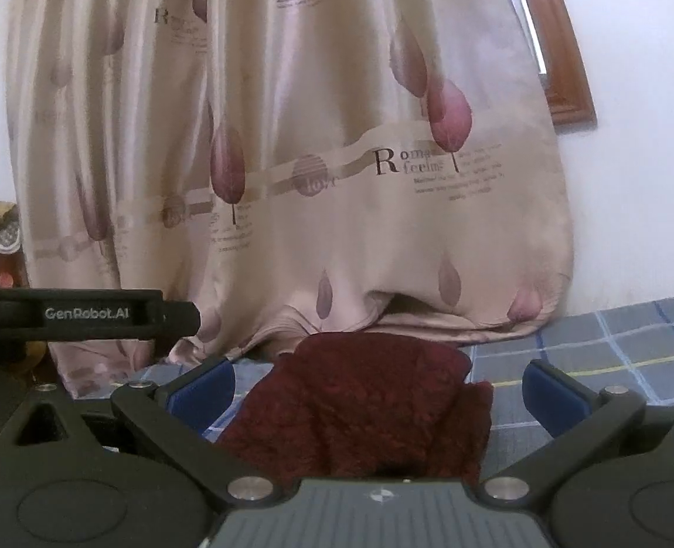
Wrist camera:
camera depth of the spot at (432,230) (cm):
68.3
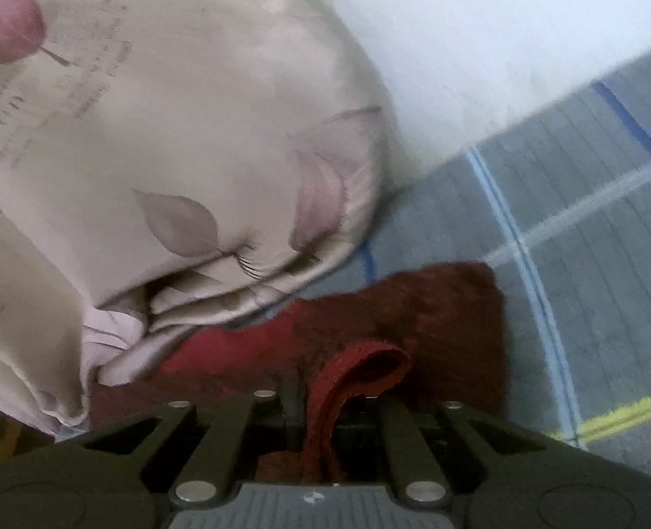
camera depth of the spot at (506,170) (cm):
22.3
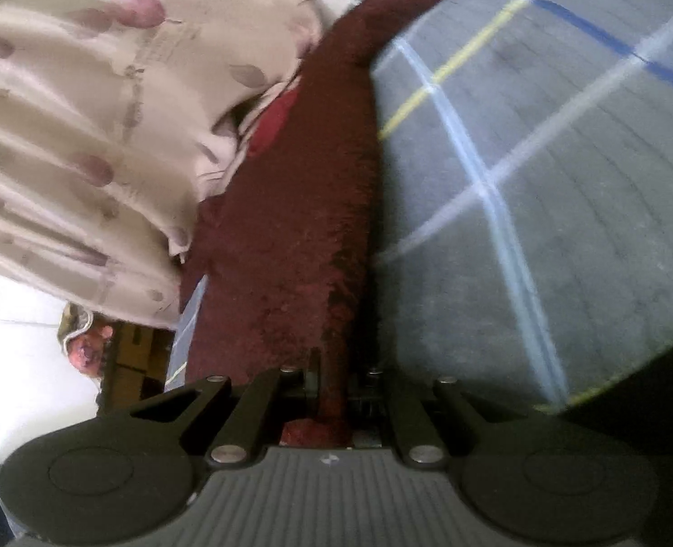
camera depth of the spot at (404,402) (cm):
7.7
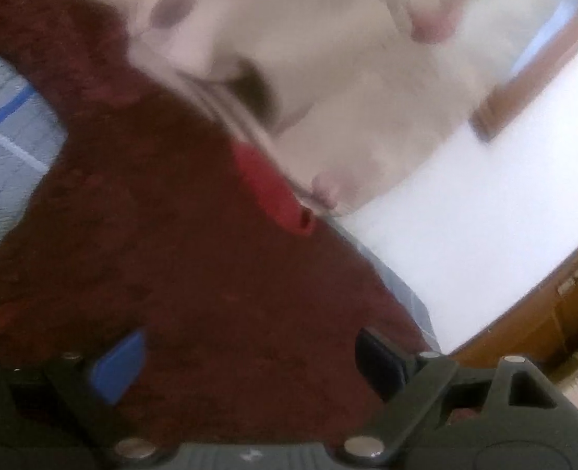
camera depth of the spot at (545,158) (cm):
69.7
